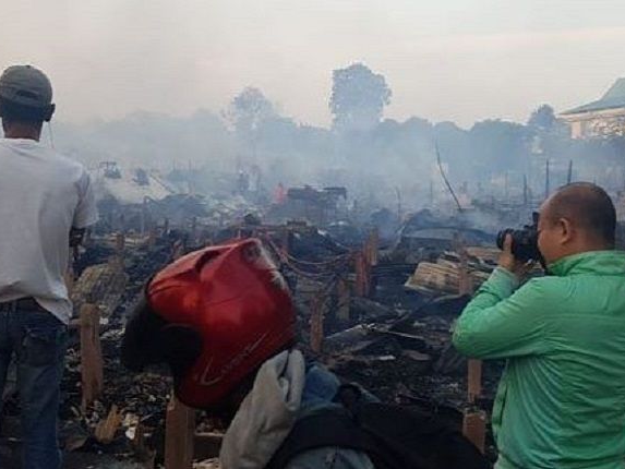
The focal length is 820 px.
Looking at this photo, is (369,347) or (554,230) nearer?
(554,230)

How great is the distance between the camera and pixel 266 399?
1.51 meters

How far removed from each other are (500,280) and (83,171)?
5.55ft

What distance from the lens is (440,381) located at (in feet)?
30.7

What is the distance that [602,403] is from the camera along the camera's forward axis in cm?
260

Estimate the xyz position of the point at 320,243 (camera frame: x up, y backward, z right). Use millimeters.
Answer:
(-221, -19668, 185)

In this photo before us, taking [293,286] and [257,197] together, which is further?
[257,197]

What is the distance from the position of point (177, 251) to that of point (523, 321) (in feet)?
47.9

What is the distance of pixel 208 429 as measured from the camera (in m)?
5.68

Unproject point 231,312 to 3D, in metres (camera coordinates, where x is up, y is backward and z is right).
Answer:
(-0.15, -1.58, -0.15)

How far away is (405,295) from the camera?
15.4 m

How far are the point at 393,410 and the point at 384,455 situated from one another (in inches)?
5.0

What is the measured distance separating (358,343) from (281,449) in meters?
9.11

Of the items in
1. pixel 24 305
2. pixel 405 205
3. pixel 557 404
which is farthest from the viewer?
pixel 405 205

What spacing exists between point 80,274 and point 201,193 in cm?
3508

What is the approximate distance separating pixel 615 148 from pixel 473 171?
61.9ft

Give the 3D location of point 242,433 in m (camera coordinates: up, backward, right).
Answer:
(-0.37, -1.53, -0.13)

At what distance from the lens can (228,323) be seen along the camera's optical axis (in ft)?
5.17

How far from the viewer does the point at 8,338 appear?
3180 millimetres

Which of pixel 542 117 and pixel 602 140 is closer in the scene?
pixel 602 140

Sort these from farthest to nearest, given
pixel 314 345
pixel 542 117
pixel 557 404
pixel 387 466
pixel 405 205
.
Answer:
pixel 542 117 → pixel 405 205 → pixel 314 345 → pixel 557 404 → pixel 387 466

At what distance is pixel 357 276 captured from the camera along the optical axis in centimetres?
1453

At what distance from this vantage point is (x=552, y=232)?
8.75 ft
